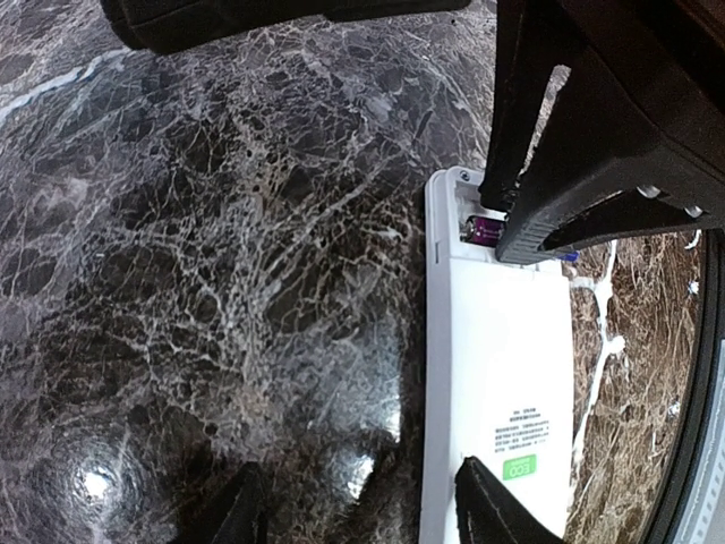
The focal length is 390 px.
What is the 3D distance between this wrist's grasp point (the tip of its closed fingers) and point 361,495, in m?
0.017

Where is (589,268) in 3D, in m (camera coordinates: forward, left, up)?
(0.158, -0.110, 0.003)

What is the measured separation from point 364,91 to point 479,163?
0.054 metres

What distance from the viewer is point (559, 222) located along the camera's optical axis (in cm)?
8.5

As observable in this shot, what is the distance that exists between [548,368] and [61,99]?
0.189m

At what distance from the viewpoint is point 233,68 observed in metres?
0.122

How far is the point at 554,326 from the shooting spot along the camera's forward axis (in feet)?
0.392

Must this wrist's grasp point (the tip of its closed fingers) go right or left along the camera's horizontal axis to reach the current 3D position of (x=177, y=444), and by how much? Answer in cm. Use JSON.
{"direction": "left", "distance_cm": 5.0}

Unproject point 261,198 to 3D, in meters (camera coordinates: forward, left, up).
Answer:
(0.115, 0.028, 0.023)

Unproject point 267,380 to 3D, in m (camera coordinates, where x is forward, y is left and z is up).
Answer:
(0.104, 0.024, -0.030)

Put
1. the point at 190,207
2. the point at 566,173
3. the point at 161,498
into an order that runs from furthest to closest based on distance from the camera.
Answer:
the point at 190,207
the point at 161,498
the point at 566,173

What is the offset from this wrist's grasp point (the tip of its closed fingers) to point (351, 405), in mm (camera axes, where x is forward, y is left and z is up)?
(17, 3, 15)

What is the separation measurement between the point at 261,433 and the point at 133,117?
0.106 meters

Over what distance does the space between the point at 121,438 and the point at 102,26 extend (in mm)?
146

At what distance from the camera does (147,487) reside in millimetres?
85

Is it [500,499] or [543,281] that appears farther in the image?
[543,281]

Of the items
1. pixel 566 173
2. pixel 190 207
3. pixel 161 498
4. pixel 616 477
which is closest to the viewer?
pixel 566 173

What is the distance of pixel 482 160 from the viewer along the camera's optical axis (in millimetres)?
149

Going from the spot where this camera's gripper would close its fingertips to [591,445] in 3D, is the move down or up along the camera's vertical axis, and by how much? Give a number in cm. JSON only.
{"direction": "down", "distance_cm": 2.2}

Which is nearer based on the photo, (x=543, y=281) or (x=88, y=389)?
(x=88, y=389)

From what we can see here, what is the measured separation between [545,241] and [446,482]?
7.6cm

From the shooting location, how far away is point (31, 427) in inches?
3.03

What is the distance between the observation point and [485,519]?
0.068 metres

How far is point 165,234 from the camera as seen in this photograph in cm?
10.3

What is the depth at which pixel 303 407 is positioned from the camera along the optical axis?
0.105 meters

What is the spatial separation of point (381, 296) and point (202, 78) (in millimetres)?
97
